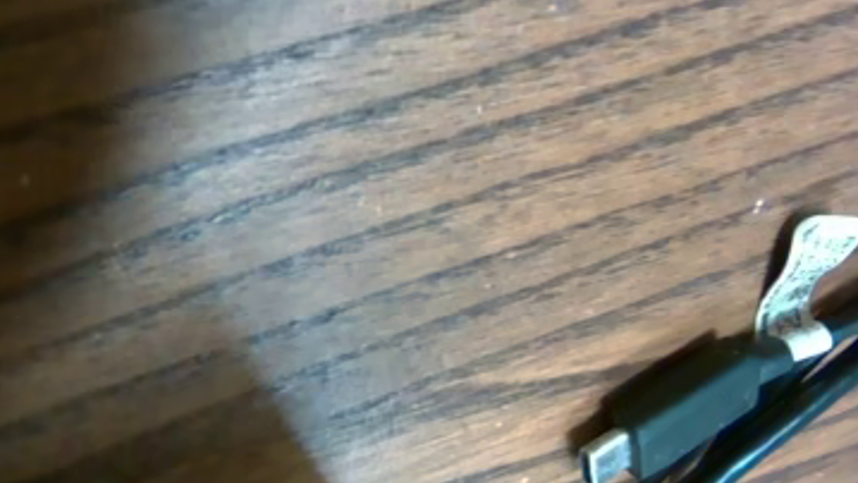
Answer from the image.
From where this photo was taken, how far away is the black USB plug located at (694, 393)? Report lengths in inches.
The camera is 4.1 inches from the black USB plug located at (694, 393).
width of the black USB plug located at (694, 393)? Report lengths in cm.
Roughly 1.3 centimetres.
